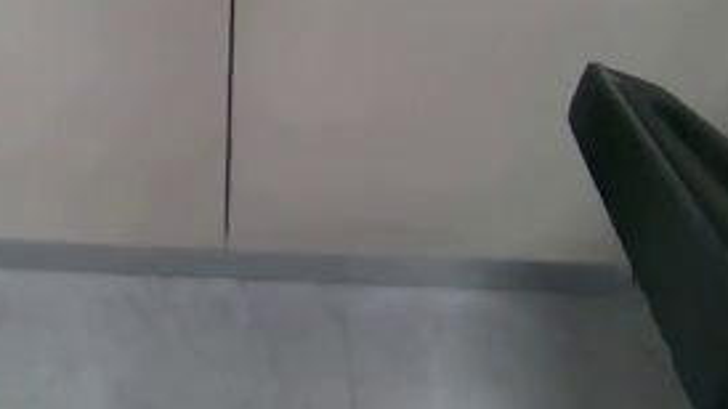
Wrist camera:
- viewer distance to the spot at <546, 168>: 768 mm
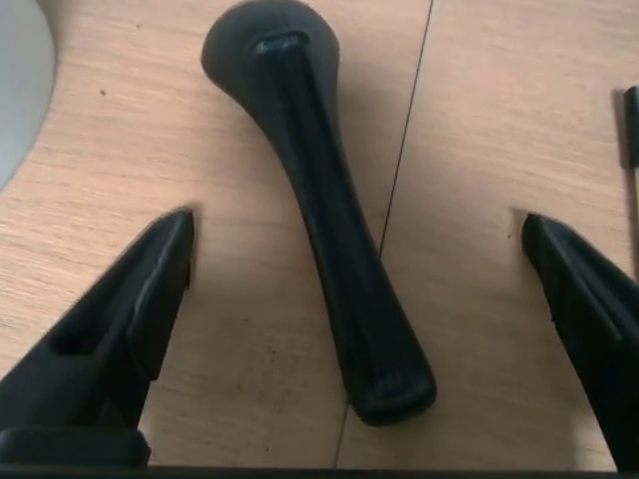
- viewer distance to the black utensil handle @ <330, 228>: 126 mm
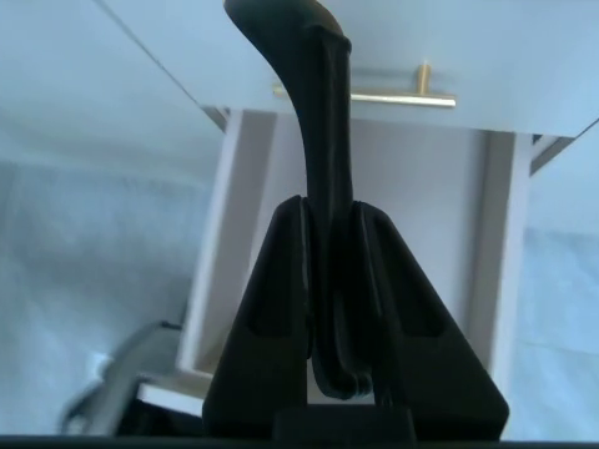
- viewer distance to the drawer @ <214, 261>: 497 mm
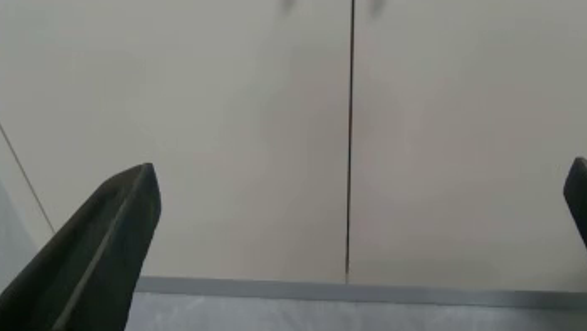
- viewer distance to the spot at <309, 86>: 587 mm
